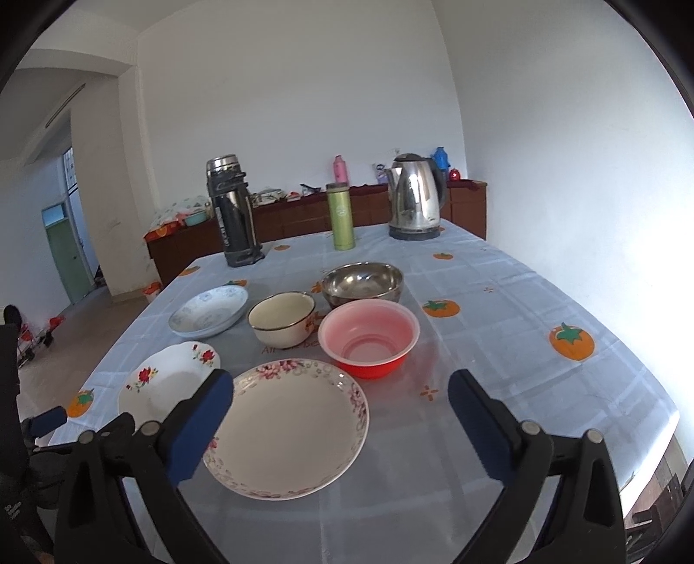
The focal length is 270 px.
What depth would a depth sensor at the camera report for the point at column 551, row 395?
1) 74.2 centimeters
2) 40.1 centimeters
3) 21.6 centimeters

3)

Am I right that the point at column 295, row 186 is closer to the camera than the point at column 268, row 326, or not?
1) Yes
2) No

2)

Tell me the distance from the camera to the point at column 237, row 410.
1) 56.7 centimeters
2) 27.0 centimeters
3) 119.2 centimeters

2)

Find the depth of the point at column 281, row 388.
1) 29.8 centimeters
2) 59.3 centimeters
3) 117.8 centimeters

1)

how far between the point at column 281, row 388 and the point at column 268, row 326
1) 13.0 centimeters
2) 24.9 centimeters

1)

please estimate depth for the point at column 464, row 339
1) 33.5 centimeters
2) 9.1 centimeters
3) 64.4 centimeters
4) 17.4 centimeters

1)

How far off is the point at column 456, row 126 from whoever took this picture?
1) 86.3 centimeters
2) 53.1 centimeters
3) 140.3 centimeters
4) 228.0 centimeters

4)

